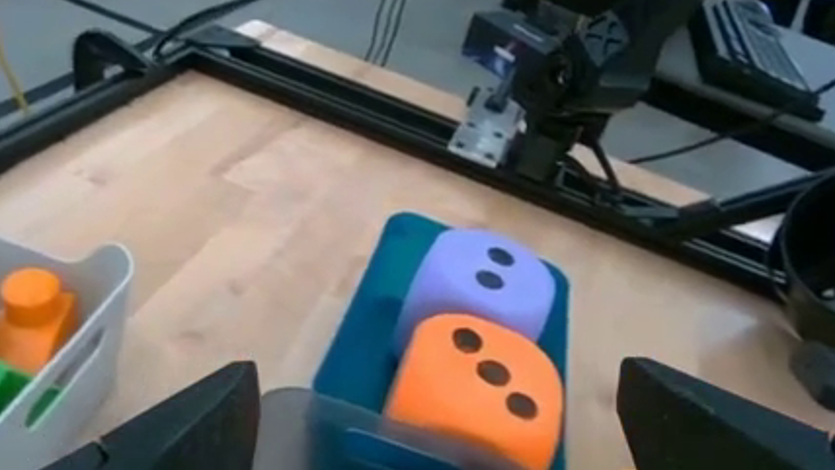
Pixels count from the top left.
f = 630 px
Q: How far ahead of your fingertips is the purple die at (488, 283), counting only the way the gripper faces?
A. 0.463 m
B. 0.241 m
A: B
Q: how much to move the arm left or right and up or down so it lines up with the orange die at (478, 391)
A. left: 0.038 m, then down: 0.100 m
B. left: 0.038 m, then up: 0.100 m
C. right: 0.038 m, then up: 0.100 m
D. right: 0.038 m, then down: 0.100 m
A: D
Q: Sighting down the gripper, is the teal bin at (369, 334) within 0.05 m of that line?
A. Yes
B. No
A: B
Q: Side of the purple die at (488, 283) with respect to the end effector: left or right?
A. right
B. left
A: A
